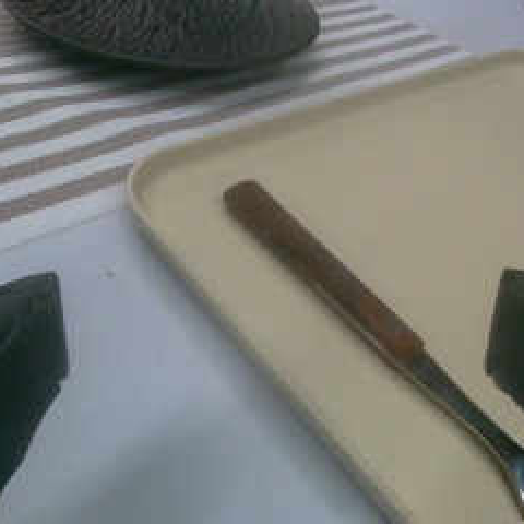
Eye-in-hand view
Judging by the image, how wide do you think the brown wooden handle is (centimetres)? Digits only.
1.3
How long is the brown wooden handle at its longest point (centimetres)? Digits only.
9.7
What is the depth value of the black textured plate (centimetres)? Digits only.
31.5
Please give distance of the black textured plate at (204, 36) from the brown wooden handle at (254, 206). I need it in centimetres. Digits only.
17.7
